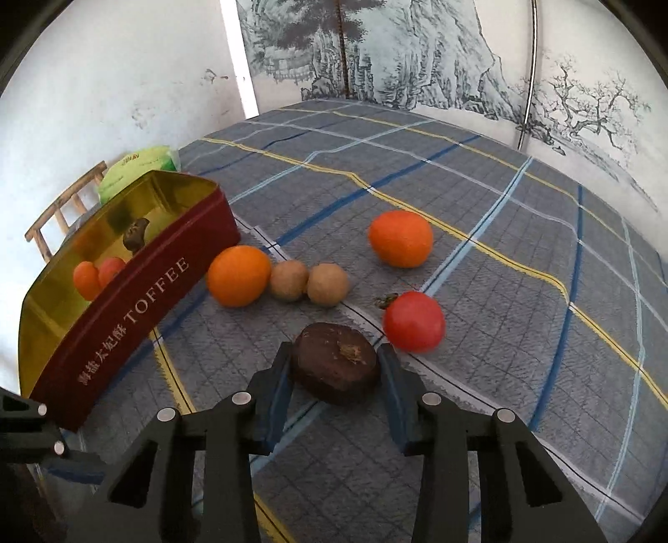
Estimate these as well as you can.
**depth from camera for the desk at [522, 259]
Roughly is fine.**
around 16 centimetres

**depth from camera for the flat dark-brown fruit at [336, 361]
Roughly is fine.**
around 10 centimetres

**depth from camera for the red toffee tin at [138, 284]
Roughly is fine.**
around 13 centimetres

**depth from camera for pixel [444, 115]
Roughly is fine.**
around 48 centimetres

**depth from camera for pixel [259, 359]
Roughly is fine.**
around 13 centimetres

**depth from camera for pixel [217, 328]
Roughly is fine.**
around 15 centimetres

